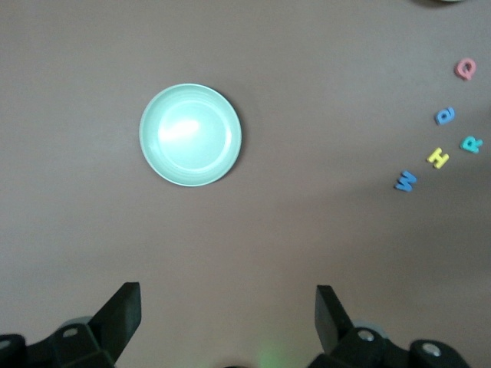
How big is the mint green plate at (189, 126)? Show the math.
Actual size ≈ 19.9 cm
Edge pixels: (190, 83), (190, 185)
Apparent size = 185 - 83 = 102 px
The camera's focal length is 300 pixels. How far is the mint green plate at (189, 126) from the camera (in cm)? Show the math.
Depth = focal length × actual size / apparent size = 300 × 19.9 / 102 = 58.5 cm
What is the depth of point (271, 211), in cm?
63.0
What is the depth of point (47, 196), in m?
0.636
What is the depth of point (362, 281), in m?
0.653
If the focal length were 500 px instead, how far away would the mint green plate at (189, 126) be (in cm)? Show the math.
Depth = focal length × actual size / apparent size = 500 × 19.9 / 102 = 97.5 cm
